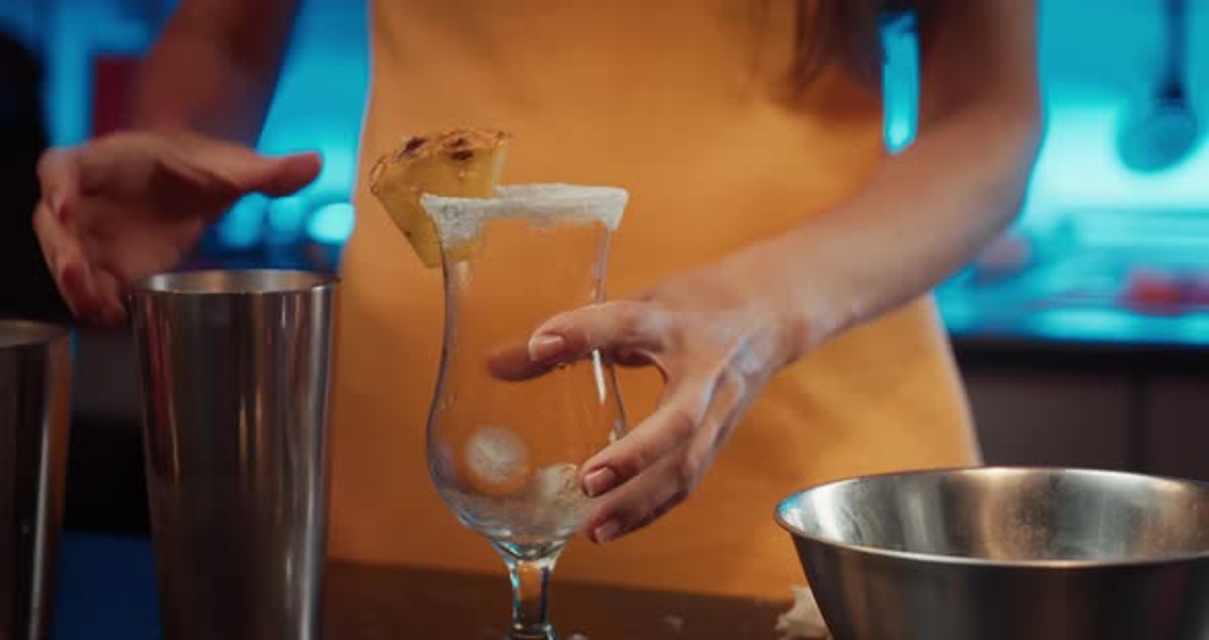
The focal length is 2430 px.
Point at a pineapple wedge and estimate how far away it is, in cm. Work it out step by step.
Location: (437, 177)
Edge pixels: (392, 218), (501, 132)
Apparent span = √((501 − 392)² + (218 − 132)²) = 139 px
Physical span ≈ 5.4 cm
Distance from the camera = focal length × physical span / apparent span = 2430 × 5.4 / 139 = 94.4 cm
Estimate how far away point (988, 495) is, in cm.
92.0
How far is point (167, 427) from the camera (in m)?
0.943
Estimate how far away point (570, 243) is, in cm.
92.0
